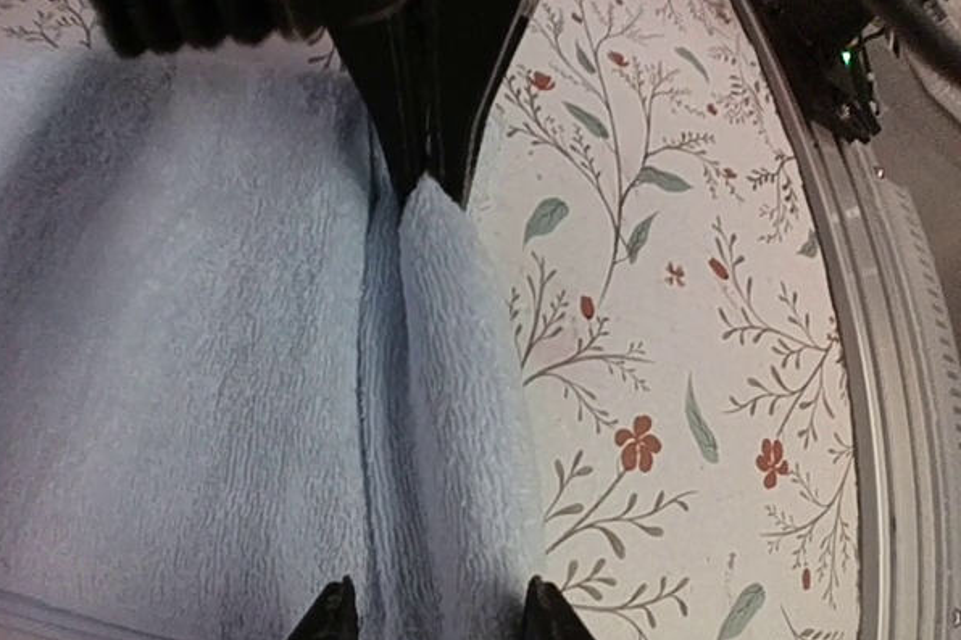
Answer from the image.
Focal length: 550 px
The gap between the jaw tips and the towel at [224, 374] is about 7.8 cm.
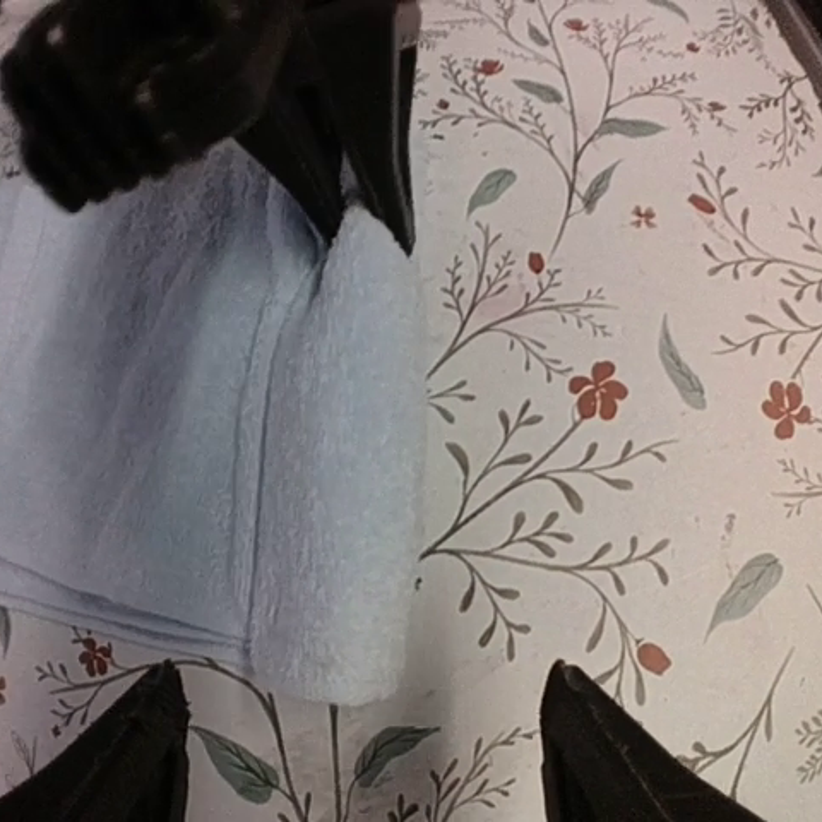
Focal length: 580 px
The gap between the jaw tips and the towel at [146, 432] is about 11.5 cm.
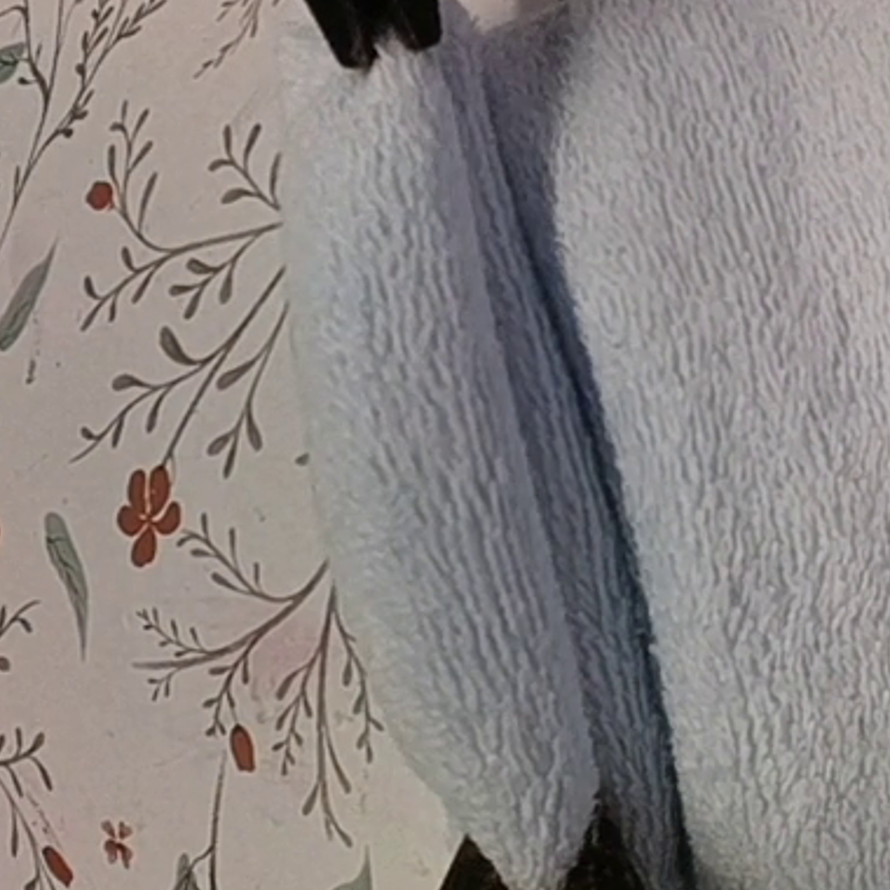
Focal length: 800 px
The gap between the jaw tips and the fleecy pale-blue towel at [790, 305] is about 7.6 cm.
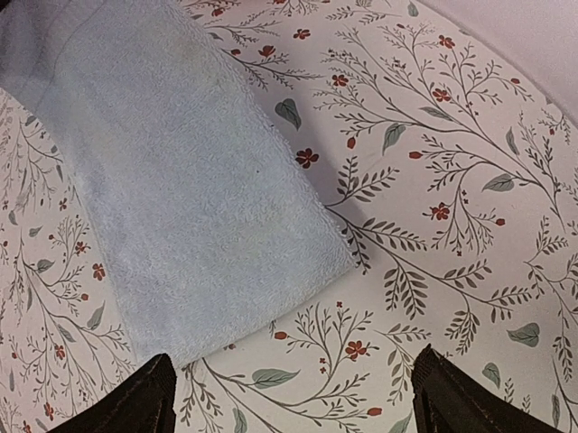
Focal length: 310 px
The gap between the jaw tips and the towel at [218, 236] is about 14.0 cm.
